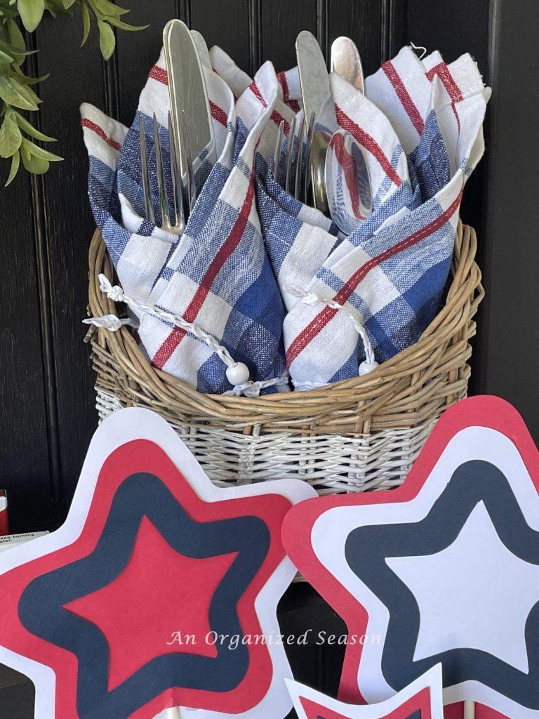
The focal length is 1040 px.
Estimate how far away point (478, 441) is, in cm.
66.0
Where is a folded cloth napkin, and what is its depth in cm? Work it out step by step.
Pixel: (213, 251)
Opposite edges: (161, 53), (225, 390)
Apparent span = √((225 - 161)² + (390 - 53)²) = 343 px
True span ≈ 23.1 cm
Depth = focal length × true span / apparent span = 1040 × 23.1 / 343 = 70.0 cm
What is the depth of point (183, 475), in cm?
65.3
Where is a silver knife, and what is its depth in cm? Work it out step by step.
Pixel: (186, 93)
Opposite edges: (176, 20), (189, 193)
Apparent span = √((189 - 176)² + (193 - 20)²) = 173 px
True span ≈ 11.7 cm
Depth = focal length × true span / apparent span = 1040 × 11.7 / 173 = 70.3 cm
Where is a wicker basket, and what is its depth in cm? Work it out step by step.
Pixel: (307, 419)
Opposite edges: (97, 408), (466, 390)
Apparent span = √((466 - 97)² + (408 - 390)²) = 369 px
True span ≈ 24.8 cm
Depth = focal length × true span / apparent span = 1040 × 24.8 / 369 = 69.9 cm
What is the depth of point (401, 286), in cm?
70.6
